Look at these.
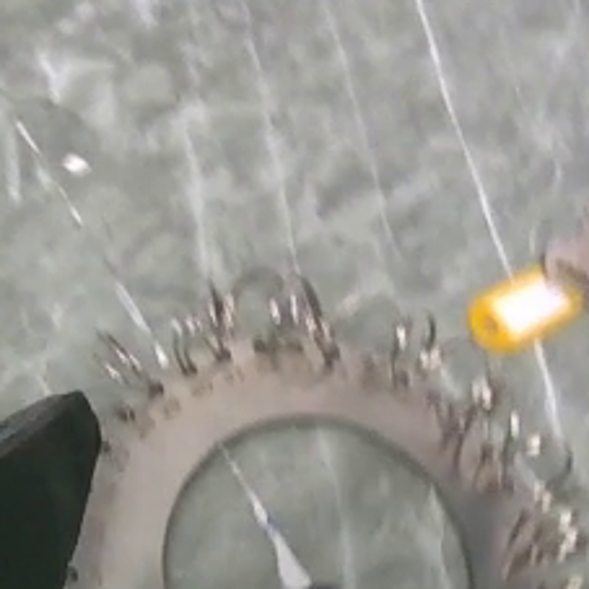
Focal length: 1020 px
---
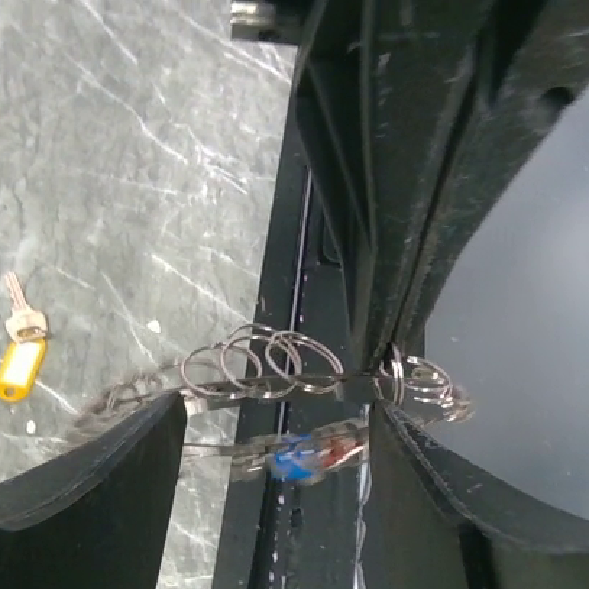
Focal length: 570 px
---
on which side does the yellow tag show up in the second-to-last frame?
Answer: Right.
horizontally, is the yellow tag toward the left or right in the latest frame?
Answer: Left.
